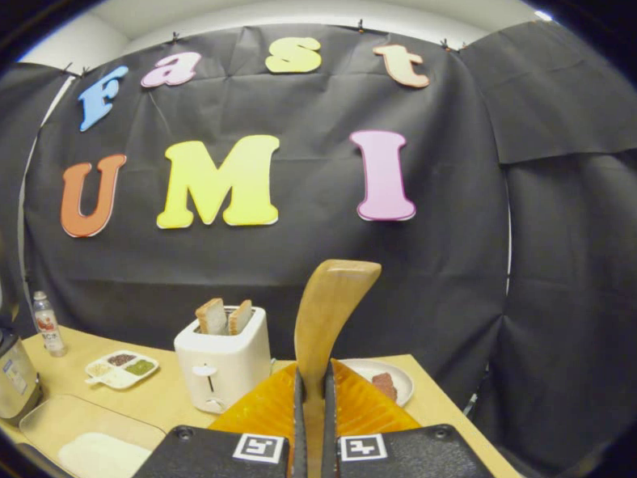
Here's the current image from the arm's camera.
**Find how much deeper the plate @ column 405, row 386 is than the white toaster @ column 221, row 360 in this image.
(a) 53.4 cm
(b) 7.6 cm
(c) 14.5 cm
(d) 27.8 cm**
(b)

**From this vantage point, how far off is the divided dish @ column 120, row 366?
(a) 18.7 cm
(b) 39.9 cm
(c) 8.8 cm**
(b)

**Given 7 cm, is the wooden spoon @ column 326, row 314 nearer the camera than that?
(a) No
(b) Yes**
(a)

**nearer the camera? the spot at pixel column 122, row 409 or the spot at pixel column 451, row 341
(a) the spot at pixel column 122, row 409
(b) the spot at pixel column 451, row 341**
(a)

**What's the z-distance of the spot at pixel column 455, row 226 from the camera?
(a) 38.4 cm
(b) 69.8 cm**
(b)

**depth of the spot at pixel column 264, row 435
(a) 3.4 cm
(b) 6.5 cm**
(b)

**how far the white toaster @ column 221, row 360 from the spot at pixel column 378, row 74
(a) 102.4 cm
(b) 48.9 cm
(c) 214.5 cm
(d) 449.5 cm**
(a)

**Tell me how far into the scene the spot at pixel column 423, row 139 sits, measured from the camera.
(a) 343.6 cm
(b) 202.1 cm
(c) 118.8 cm
(d) 69.9 cm**
(d)

